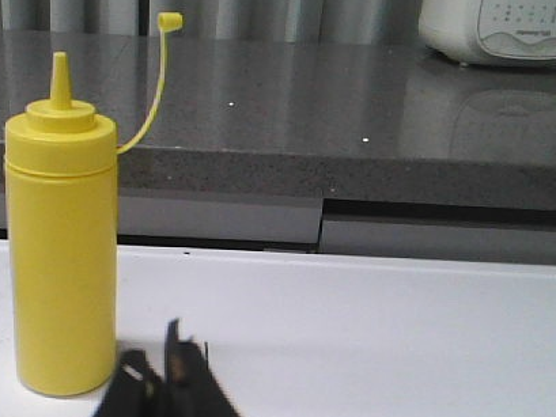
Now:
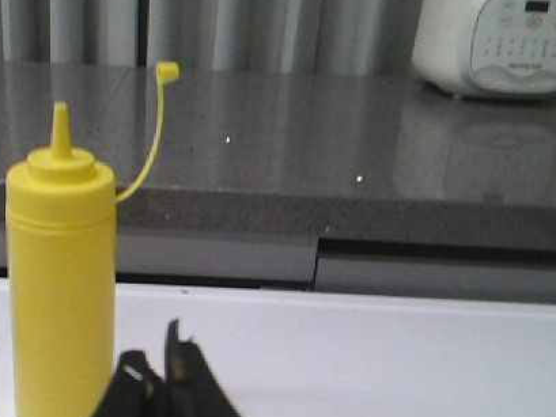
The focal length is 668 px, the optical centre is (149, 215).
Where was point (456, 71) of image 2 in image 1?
[463, 37]
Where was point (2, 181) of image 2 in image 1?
[0, 140]
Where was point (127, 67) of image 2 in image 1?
[128, 36]
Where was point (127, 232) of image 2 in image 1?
[128, 194]
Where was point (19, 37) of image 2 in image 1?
[19, 6]
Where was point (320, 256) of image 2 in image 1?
[325, 217]
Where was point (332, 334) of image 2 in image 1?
[336, 295]
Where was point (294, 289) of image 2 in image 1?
[298, 252]
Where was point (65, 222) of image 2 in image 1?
[67, 165]
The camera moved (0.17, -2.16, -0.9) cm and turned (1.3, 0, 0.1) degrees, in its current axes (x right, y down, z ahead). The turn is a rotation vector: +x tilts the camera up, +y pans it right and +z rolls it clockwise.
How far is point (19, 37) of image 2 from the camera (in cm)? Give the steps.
Match in image 1: (19, 6)
Lens distortion: small
Without the rotation = (19, 6) rotated by (-1.3, 0, -0.1) degrees = (20, 23)
Parallax in y = 23 - 37 = -14 px
Pixels from centre = 23 - 215 = -192 px
Depth = (focal length * move down - pixels from centre * move ahead) / parallax = (668 * (-2.16) - (-192) * (-0.9)) / (-14) = (-1442.88 - 172.8) / (-14) = -1615.68 / (-14) = 115.4 cm
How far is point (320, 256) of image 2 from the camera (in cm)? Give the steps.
Match in image 1: (325, 217)
Lens distortion: small
Without the rotation = (325, 217) rotated by (-1.3, 0, -0.1) degrees = (325, 232)
Parallax in y = 232 - 256 = -24 px
Pixels from centre = 232 - 215 = 17 px
Depth = (focal length * move down - pixels from centre * move ahead) / parallax = (668 * (-2.16) - 17 * (-0.9)) / (-24) = (-1442.88 - (-15.3)) / (-24) = -1427.58 / (-24) = 59.5 cm
